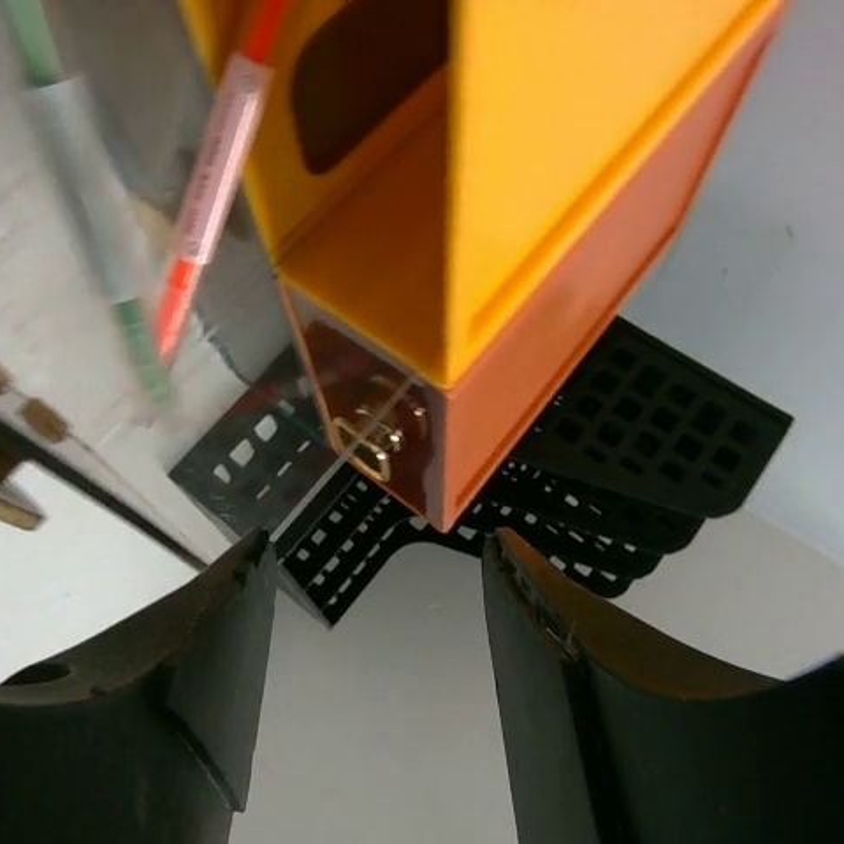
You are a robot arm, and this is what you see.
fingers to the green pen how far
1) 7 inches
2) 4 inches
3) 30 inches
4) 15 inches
1)
